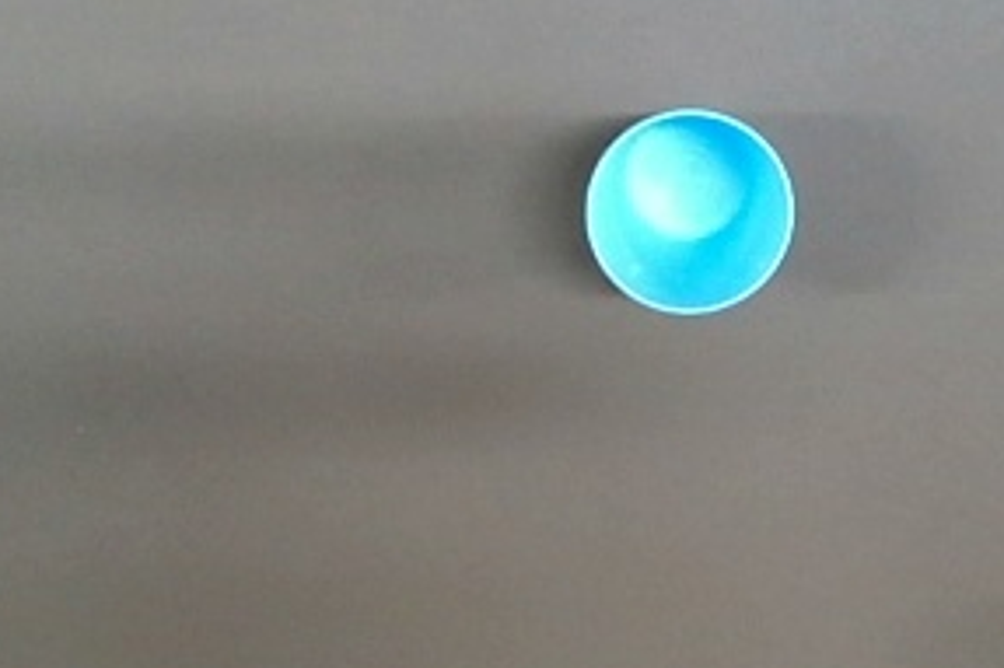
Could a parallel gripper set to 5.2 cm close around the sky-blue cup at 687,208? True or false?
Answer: False.
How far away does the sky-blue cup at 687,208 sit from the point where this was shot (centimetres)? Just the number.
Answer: 57.2
